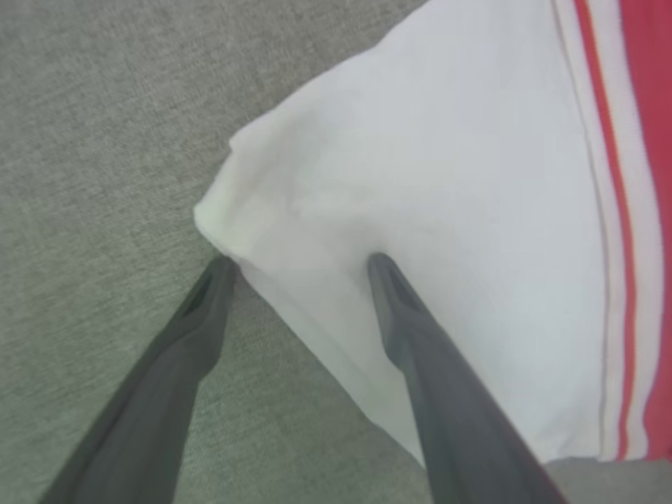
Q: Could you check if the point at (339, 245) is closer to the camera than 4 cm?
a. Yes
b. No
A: b
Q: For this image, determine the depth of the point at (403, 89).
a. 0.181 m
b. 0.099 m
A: b
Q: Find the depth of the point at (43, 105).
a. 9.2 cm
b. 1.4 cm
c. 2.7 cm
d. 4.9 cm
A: a
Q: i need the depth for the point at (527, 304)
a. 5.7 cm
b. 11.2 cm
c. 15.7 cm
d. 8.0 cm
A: b
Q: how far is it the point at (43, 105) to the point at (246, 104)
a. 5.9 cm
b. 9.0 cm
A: a
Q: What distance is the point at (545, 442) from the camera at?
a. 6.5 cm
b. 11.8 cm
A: b
